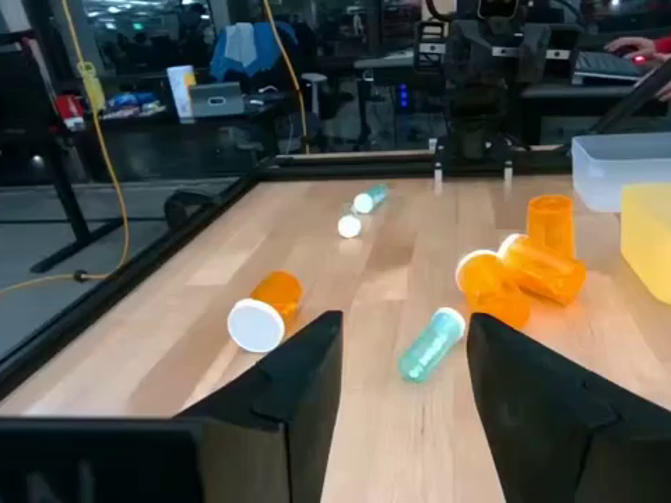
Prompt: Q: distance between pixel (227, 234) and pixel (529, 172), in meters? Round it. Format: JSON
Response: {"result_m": 0.47}

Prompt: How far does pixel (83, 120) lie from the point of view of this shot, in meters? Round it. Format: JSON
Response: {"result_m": 2.24}

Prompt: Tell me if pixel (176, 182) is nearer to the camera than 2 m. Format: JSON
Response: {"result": false}

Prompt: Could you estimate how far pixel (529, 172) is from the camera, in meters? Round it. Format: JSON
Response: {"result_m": 0.69}

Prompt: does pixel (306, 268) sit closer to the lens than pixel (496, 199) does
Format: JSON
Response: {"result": true}

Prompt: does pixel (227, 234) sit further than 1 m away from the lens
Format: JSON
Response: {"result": false}

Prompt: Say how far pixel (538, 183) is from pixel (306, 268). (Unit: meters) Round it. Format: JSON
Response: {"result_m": 0.39}

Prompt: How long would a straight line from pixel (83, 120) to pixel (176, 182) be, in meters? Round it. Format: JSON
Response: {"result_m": 1.31}

